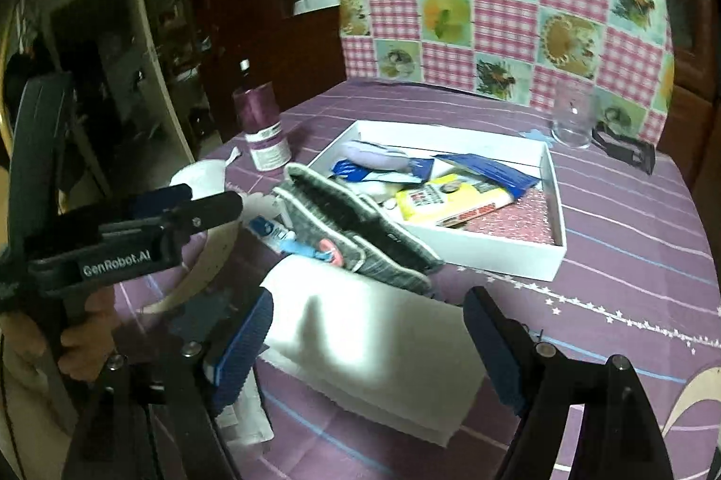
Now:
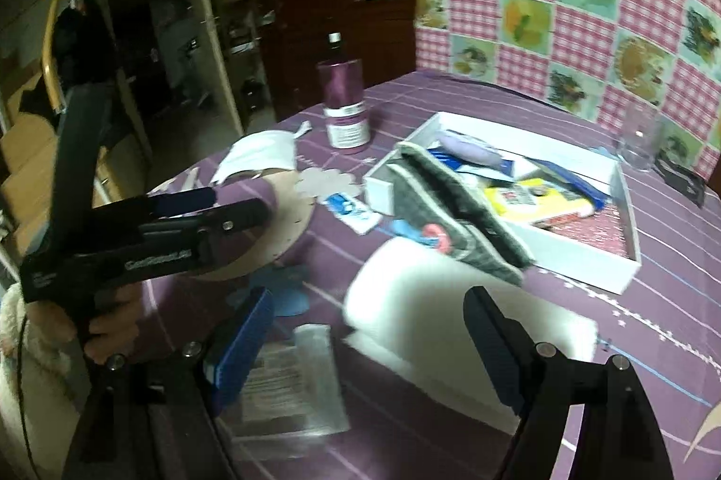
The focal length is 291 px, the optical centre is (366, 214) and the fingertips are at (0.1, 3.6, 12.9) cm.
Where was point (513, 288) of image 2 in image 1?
[410, 294]
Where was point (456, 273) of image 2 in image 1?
[356, 284]
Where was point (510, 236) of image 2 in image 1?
[411, 240]
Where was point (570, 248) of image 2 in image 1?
[481, 243]
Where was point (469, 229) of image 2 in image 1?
[356, 240]
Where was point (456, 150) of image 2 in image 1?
[358, 160]
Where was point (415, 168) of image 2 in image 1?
[300, 188]
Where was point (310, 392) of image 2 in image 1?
[237, 404]
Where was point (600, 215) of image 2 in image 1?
[522, 202]
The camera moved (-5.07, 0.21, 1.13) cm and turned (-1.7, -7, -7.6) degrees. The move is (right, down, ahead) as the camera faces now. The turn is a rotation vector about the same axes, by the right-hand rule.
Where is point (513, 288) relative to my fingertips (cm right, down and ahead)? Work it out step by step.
Match in image 1: (410, 294)
Lens distortion: too large to triangulate
Depth by eye: about 14.7 cm
Right of the camera: about 8.4 cm
Down from the camera: about 4.2 cm
Offset = (right, down, depth) - fingertips = (8.4, 4.2, 14.7) - (0.1, 3.6, 12.9) = (8.3, 0.6, 1.8) cm
Between the fingers? no
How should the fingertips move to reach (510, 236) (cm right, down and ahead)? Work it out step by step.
Match in image 1: (411, 240)
Lens distortion: too large to triangulate
Depth by eye: about 19.5 cm
Right of the camera: about 10.6 cm
Down from the camera: about 1.6 cm
Offset = (right, down, depth) - fingertips = (10.6, 1.6, 19.5) - (0.1, 3.6, 12.9) = (10.5, -2.0, 6.6) cm
Between the fingers? no
